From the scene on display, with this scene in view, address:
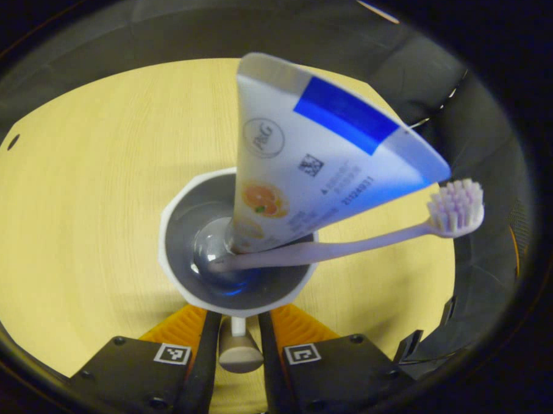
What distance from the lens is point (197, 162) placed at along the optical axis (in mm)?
232

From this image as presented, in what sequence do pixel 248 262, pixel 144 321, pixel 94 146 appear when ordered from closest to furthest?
pixel 248 262, pixel 144 321, pixel 94 146

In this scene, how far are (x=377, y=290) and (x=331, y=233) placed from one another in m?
0.136

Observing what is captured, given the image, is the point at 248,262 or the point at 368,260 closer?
the point at 248,262

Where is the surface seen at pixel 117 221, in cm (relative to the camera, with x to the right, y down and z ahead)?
(-18.8, 1.8, 17.6)

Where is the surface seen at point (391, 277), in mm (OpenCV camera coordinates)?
(198, 126, 263)

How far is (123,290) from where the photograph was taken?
0.152 meters

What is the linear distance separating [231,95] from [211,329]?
1.227 ft

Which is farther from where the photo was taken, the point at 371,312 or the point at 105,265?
the point at 371,312

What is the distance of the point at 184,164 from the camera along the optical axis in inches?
8.89

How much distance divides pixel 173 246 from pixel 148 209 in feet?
0.439

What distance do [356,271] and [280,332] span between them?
19.6 centimetres

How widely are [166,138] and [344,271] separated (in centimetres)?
32.8

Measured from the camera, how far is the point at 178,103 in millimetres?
256

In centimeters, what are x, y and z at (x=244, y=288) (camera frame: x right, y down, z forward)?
(-2.3, 7.1, 13.6)

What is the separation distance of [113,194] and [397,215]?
0.442 meters

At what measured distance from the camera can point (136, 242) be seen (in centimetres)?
17.8

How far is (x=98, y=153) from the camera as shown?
0.187m

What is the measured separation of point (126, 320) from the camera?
139mm

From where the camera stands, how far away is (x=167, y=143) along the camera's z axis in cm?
22.8

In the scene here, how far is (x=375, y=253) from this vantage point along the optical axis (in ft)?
0.870

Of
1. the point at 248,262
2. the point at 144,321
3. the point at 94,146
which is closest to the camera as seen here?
the point at 248,262

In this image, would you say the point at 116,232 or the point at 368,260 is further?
the point at 368,260
